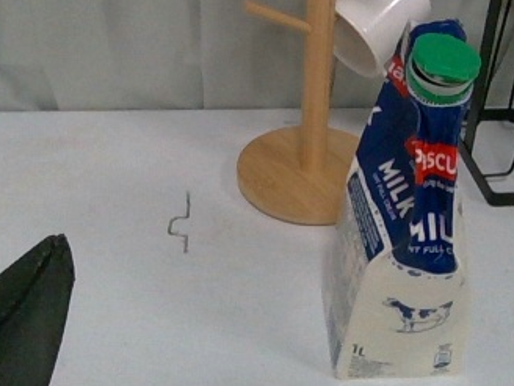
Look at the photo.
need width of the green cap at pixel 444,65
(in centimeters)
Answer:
2.8 centimeters.
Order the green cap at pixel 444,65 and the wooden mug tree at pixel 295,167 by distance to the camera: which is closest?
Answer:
The green cap.
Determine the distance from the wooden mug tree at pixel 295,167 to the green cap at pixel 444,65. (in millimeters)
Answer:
262 millimeters.
